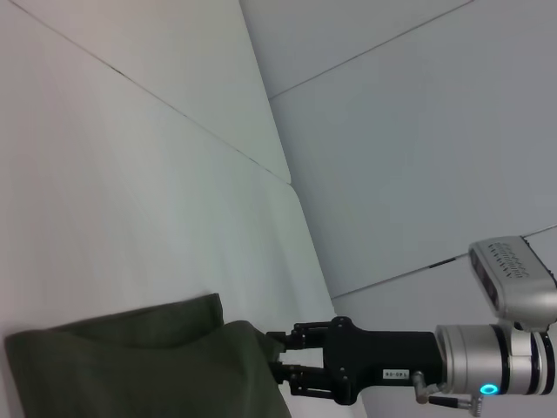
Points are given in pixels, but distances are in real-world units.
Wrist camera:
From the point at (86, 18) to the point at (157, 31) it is 14.3 centimetres.
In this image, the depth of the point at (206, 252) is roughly 50.8 centimetres.
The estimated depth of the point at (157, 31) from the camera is 59.9 centimetres.
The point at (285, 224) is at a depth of 77.8 centimetres.
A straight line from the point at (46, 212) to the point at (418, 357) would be 31.8 centimetres long.
